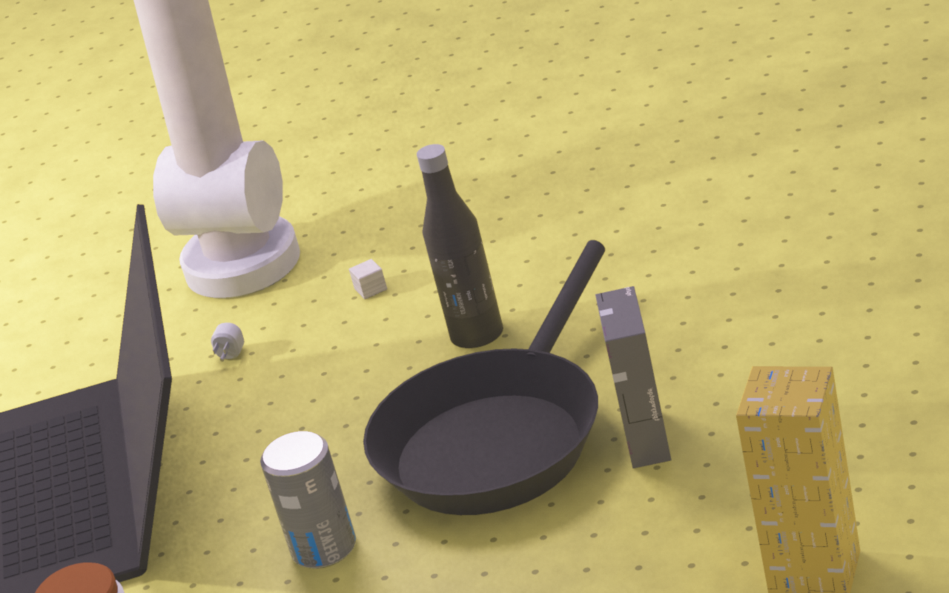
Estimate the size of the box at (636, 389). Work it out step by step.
True size ≈ 17.4 cm
Edges: (615, 290), (652, 464)
Apparent size = √((652 − 615)² + (464 − 290)²) = 178 px
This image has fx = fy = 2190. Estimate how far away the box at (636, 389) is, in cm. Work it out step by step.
Depth = focal length × true size ÷ apparent size = 2190 × 17.4 ÷ 178 = 214.1 cm
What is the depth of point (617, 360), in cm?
207.2
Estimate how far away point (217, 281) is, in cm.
255.9
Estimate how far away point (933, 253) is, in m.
2.344
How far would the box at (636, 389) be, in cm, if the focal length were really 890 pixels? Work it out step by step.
Depth = focal length × true size ÷ apparent size = 890 × 17.4 ÷ 178 = 87.0 cm
